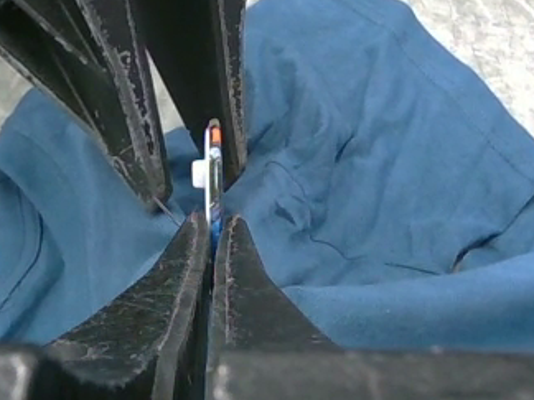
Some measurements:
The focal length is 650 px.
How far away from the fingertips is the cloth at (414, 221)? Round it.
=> Looks like 17 cm.
